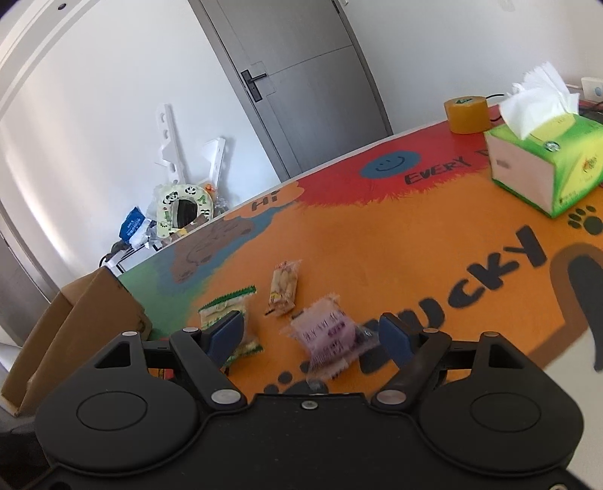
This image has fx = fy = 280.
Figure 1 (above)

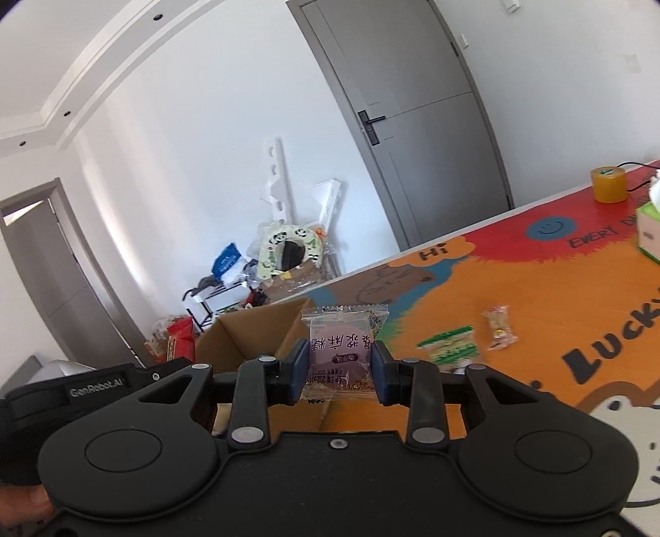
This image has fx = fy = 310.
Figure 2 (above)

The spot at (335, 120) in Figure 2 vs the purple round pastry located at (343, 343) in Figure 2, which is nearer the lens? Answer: the purple round pastry located at (343, 343) in Figure 2
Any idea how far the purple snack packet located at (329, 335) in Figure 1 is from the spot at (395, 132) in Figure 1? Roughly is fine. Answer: 189 cm
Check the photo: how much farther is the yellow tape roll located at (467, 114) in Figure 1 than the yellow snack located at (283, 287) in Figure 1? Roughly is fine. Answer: 12 cm
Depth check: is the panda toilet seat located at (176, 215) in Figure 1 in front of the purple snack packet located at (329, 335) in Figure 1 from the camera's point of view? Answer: no
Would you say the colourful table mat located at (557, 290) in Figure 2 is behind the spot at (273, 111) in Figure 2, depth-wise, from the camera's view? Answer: no
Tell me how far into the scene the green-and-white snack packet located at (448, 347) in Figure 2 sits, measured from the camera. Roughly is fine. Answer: 28 cm
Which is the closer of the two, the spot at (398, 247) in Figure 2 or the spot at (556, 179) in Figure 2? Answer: the spot at (556, 179) in Figure 2
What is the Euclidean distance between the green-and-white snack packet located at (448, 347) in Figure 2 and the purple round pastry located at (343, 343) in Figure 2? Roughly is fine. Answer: 19 cm
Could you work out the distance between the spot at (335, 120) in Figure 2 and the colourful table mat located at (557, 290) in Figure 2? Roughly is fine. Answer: 174 cm
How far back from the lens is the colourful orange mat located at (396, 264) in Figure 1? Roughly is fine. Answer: 23 cm
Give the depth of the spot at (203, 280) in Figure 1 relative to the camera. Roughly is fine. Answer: 35 cm
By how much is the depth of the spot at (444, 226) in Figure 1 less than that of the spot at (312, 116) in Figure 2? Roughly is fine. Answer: 149 cm
